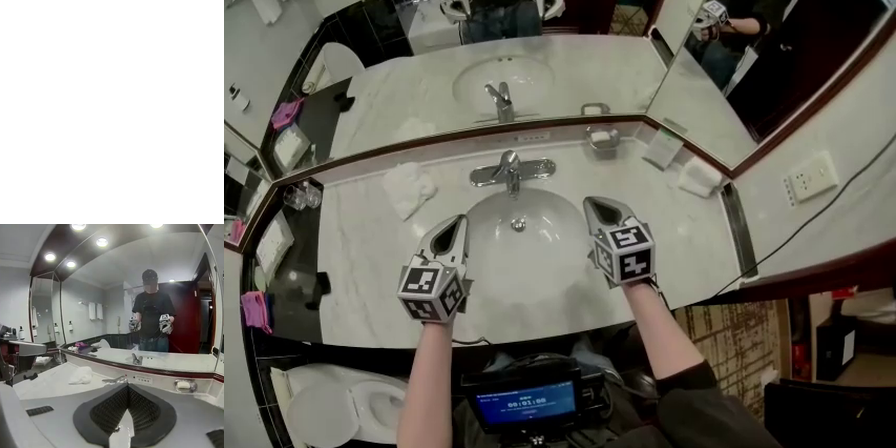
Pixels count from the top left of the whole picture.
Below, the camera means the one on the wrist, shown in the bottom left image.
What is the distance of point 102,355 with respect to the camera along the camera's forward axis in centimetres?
104.0

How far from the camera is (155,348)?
96.1cm

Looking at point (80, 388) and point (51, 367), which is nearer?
point (80, 388)

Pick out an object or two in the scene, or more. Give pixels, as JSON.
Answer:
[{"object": "faucet", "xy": [121, 379]}]

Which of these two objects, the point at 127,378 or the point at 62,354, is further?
the point at 62,354

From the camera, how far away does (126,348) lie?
6.904 ft

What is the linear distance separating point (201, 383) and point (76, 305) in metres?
1.902

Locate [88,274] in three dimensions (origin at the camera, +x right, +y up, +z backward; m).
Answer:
(-0.502, 1.189, -1.476)

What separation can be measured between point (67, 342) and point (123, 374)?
1.320m

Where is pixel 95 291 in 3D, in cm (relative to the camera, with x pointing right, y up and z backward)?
(-40.9, 104.1, -190.2)

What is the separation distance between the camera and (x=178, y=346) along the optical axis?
1.273 metres

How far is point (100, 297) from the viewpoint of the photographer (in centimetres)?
202.0

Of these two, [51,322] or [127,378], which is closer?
[127,378]

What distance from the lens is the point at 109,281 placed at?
1.806m

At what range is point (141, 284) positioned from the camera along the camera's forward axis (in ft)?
5.854

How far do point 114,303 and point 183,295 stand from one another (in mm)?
1498

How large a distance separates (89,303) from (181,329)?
1884 mm

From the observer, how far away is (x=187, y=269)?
92.2 centimetres
